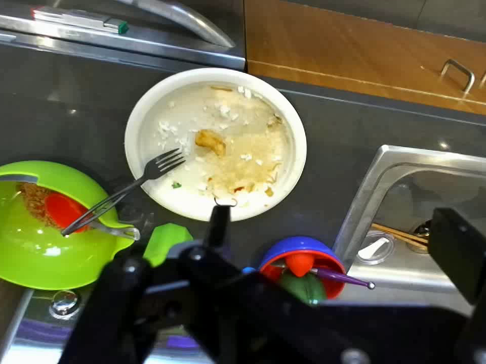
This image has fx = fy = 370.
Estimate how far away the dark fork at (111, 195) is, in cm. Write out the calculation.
Physical span: about 15.3 cm
Endpoints: (70, 222), (181, 152)
Span in the image = sqrt((181 - 70)^2 + (222 - 152)^2) = 131 px
Depth = focal length * physical span / span in the image = 370 * 15.3 / 131 = 43.2 cm
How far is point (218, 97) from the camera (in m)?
0.440
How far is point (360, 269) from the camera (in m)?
0.802
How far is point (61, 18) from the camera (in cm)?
43.5
